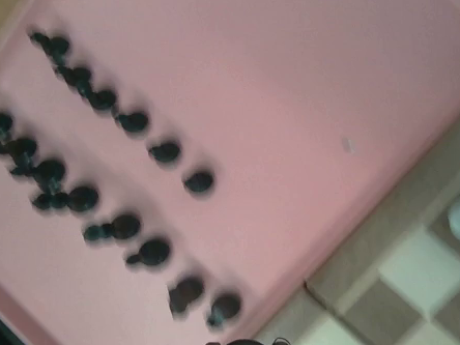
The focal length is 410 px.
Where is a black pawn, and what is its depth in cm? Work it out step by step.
Pixel: (226, 306)
Endpoints: (219, 327), (231, 292)
Size in pixels = √((231 - 219)² + (327 - 292)²) = 37 px
True size ≈ 2.0 cm
Depth = focal length · true size / size in pixels = 410 · 2.0 / 37 = 22.2 cm
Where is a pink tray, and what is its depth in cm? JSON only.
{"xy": [309, 85], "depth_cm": 21.5}
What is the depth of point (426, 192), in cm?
18.7
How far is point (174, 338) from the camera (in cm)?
23.9
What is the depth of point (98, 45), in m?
0.23
